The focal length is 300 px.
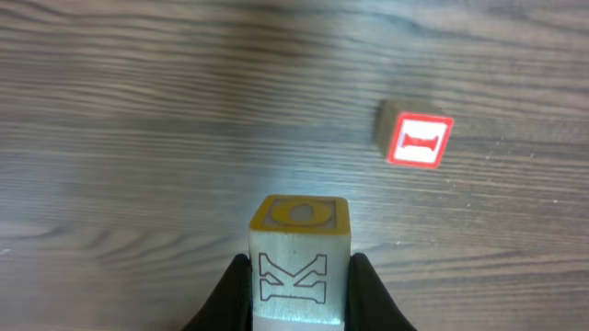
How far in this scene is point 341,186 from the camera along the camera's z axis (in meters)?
0.208

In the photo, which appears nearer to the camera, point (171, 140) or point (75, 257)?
point (171, 140)

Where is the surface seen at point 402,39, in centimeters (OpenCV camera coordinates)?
(6.0, -7.1, 16.6)

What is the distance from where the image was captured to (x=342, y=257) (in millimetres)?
82

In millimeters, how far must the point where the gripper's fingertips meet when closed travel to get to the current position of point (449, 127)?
115

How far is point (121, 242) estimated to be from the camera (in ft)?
0.772

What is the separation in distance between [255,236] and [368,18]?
13.6cm

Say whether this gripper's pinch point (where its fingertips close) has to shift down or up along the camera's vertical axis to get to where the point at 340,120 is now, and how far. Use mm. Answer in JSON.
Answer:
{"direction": "up", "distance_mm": 62}

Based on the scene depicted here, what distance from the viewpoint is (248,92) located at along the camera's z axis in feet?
0.592

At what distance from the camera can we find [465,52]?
0.168 meters

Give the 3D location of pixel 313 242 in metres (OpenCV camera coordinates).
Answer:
(0.005, 0.021, 0.082)

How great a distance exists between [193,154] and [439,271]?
0.695 feet

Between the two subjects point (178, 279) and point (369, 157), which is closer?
point (369, 157)

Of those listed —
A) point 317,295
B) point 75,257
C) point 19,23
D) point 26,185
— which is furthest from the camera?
point 75,257

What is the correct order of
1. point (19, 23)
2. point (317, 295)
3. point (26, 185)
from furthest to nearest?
point (26, 185), point (19, 23), point (317, 295)

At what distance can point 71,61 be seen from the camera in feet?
0.572

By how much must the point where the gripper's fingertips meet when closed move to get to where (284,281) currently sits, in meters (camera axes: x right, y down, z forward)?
(-0.002, -0.001, -0.010)

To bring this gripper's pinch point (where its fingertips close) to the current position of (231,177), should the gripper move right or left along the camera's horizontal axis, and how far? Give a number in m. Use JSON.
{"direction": "left", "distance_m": 0.043}

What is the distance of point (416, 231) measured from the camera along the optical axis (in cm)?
22.4

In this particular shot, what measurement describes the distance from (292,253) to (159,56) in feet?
0.483

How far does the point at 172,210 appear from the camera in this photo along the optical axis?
0.220 meters

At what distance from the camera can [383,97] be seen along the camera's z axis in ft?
0.591

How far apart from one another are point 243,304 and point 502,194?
0.206m

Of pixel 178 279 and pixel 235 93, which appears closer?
pixel 235 93

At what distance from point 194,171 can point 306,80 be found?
0.098m

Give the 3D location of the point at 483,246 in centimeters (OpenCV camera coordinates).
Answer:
(14.6, 6.3, 23.0)

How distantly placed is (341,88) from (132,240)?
19.6 centimetres
